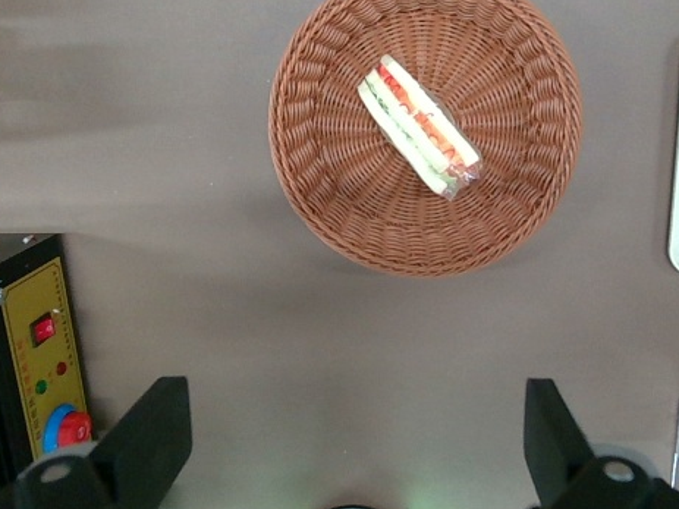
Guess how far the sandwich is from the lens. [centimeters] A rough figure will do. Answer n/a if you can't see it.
49

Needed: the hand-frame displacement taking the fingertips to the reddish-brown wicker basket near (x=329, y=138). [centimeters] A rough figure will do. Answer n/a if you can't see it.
left by 6, then up by 5, then forward by 43

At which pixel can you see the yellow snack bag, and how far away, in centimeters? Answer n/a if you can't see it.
n/a

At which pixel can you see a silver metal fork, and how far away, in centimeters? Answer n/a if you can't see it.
n/a

